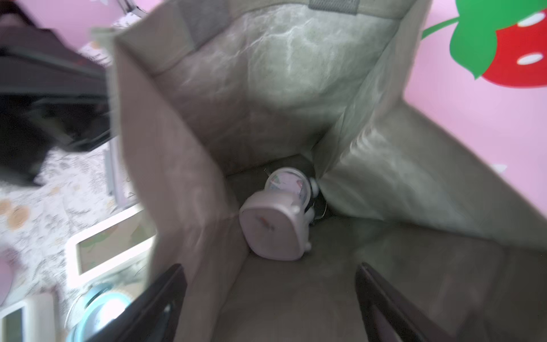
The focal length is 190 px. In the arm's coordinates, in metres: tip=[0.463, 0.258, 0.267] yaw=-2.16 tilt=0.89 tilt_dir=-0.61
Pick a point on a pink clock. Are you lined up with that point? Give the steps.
Pink clock: at (275, 231)
Going straight down, the gripper lands at: (268, 267)
Gap right in the picture ≈ 0.010 m
Gap up in the picture ≈ 0.041 m
Picture right, in the arm's axes = (cos(yaw), sin(yaw)) = (cos(-2.16), sin(-2.16)) = (-0.556, -0.831)
Picture up, in the arm's axes = (-sin(yaw), cos(yaw)) = (0.831, -0.556)
Move = gap right · picture right + gap up · picture up = 0.010 · (-0.556, -0.831) + 0.041 · (0.831, -0.556) = (0.029, -0.031) m
New position = tip + move = (0.463, 0.258) + (0.029, -0.031) = (0.492, 0.227) m
Distance to move = √(0.029² + (-0.031)²) = 0.042 m
Lined up (within 0.02 m)? 0.042 ≥ 0.02, so no
